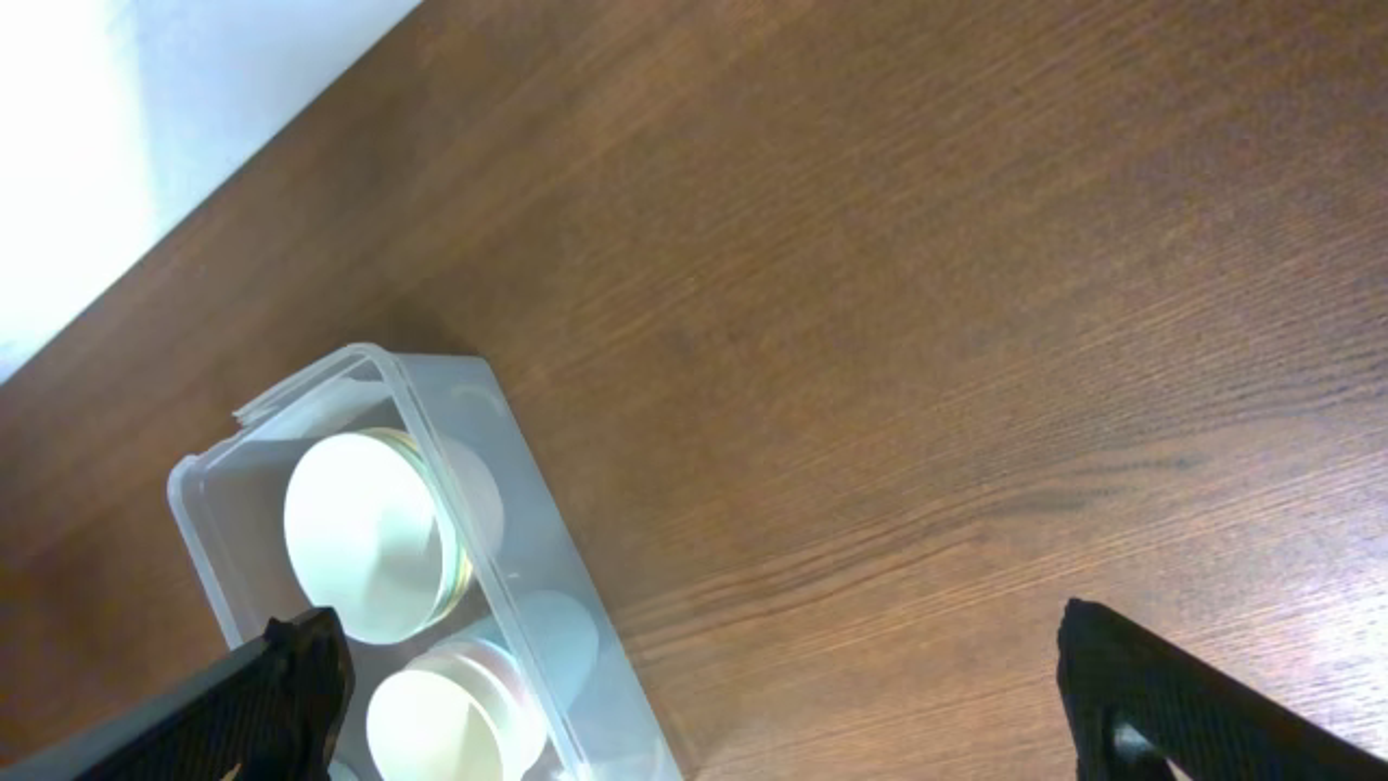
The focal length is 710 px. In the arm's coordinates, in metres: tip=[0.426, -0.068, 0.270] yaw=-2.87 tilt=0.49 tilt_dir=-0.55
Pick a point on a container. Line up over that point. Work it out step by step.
Container: at (430, 398)
Spot straight below the gripper: (880, 420)
Gap right in the image ≈ -0.218 m
Gap up in the image ≈ 0.009 m
Image right, in the arm's axes = (cos(yaw), sin(yaw)) = (cos(-2.87), sin(-2.87)) = (-0.963, -0.268)
Image up, in the arm's axes = (-sin(yaw), cos(yaw)) = (0.268, -0.963)
Move = gap right × image right + gap up × image up = -0.218 × (-0.963, -0.268) + 0.009 × (0.268, -0.963) = (0.212, 0.050) m
Goal = tip + move = (0.426, -0.068) + (0.212, 0.050) = (0.638, -0.018) m
Length of the move = √(0.212² + 0.050²) = 0.218 m
Already lined up (within 0.02 m)? 0.218 ≥ 0.02, so no
